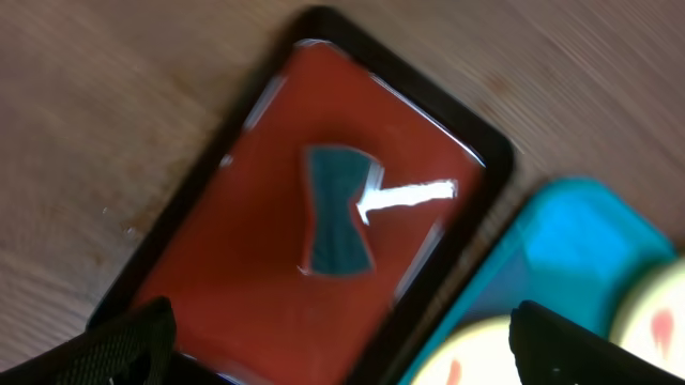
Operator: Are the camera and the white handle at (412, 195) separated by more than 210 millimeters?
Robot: yes
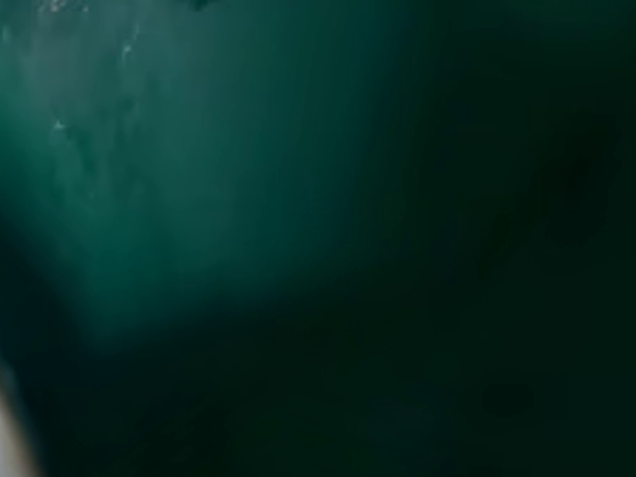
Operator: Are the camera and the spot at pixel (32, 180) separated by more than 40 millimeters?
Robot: yes
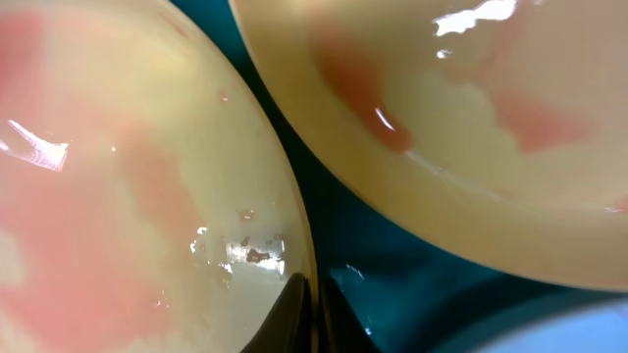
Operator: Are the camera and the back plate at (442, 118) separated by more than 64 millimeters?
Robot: yes
